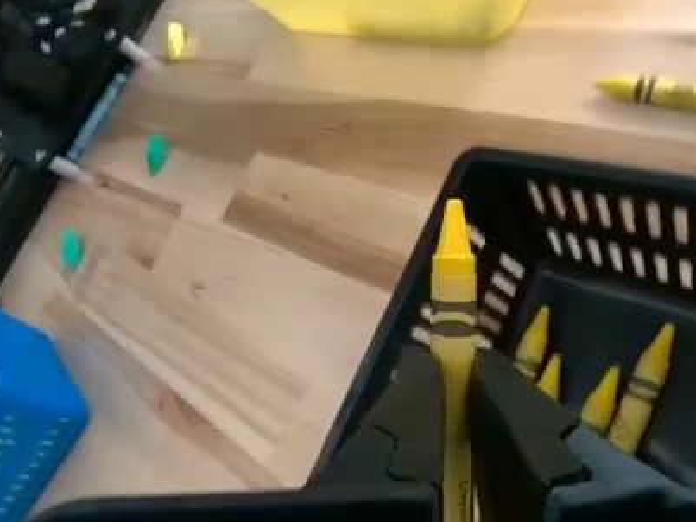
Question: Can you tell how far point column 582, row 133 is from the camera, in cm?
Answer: 20.4 centimeters

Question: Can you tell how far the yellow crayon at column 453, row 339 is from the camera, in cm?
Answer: 9.3 centimeters

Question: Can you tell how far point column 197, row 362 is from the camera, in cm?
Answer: 28.8 centimeters

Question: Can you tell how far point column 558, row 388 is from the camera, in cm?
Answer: 17.1 centimeters

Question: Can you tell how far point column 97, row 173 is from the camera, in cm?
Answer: 43.7 centimeters

